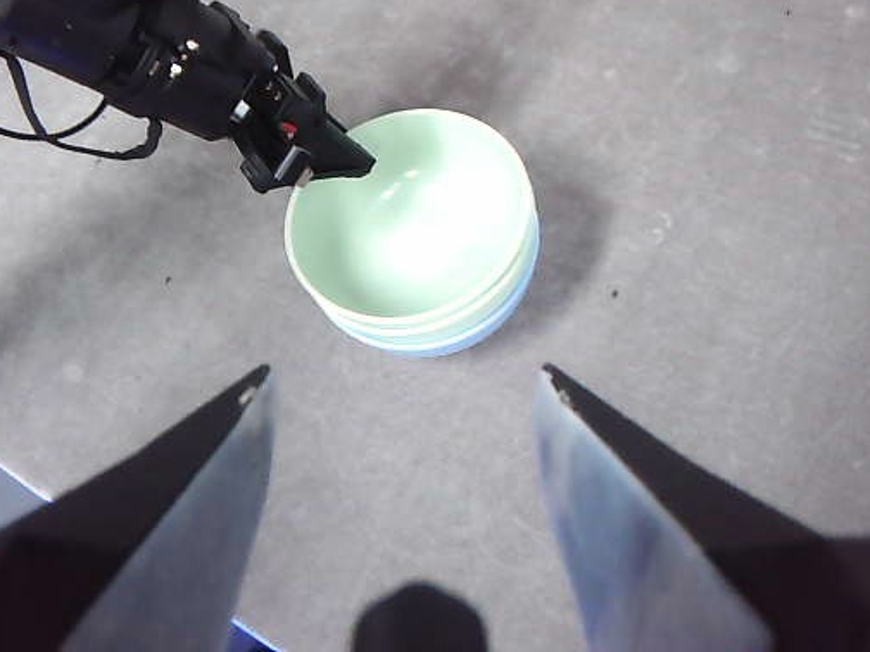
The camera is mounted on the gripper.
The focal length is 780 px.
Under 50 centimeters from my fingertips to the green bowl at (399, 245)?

Yes.

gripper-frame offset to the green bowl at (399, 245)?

0.4 centimeters left, then 10.2 centimeters down, then 31.7 centimeters forward.

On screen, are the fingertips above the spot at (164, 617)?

Yes.

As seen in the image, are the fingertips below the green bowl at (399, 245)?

Yes.

